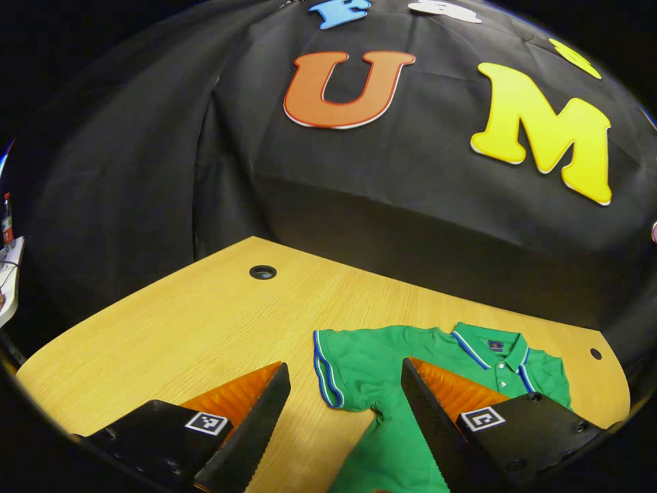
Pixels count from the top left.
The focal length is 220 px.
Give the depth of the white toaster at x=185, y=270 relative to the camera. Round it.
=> I don't see any white toaster in this image.
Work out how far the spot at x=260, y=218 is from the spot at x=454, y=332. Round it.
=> 55cm.
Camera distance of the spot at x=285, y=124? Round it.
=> 46cm.
